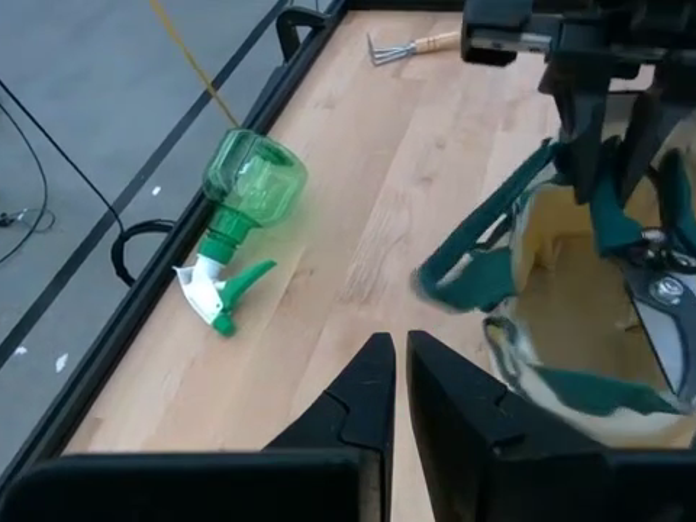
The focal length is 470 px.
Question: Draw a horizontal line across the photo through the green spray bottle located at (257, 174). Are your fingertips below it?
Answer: Yes.

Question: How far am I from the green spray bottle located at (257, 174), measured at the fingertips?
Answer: I estimate 33.2 cm.

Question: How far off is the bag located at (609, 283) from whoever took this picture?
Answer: Looks like 22.5 cm.

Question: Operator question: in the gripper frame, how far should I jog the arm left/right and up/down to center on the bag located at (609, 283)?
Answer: Move the gripper 11.4 cm right and 2.9 cm down.

